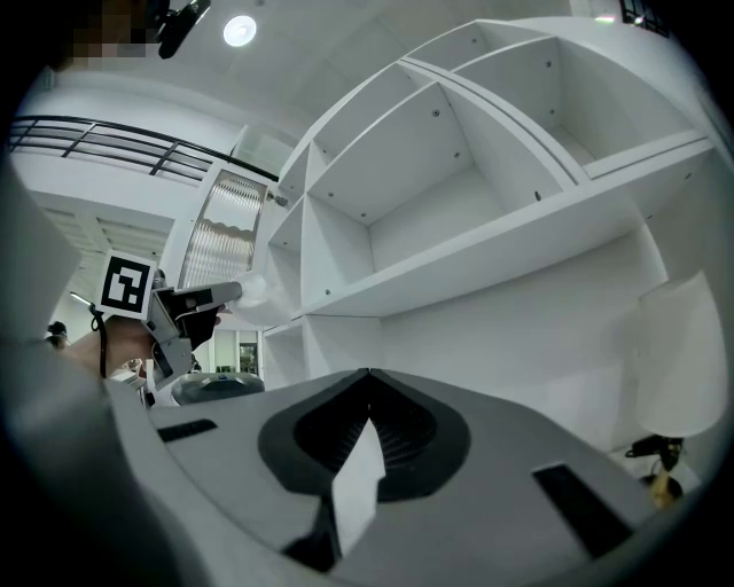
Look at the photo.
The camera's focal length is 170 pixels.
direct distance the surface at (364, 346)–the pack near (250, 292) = 27.1 centimetres.
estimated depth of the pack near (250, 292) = 23.8 centimetres.
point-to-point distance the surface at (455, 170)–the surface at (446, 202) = 9.7 centimetres.
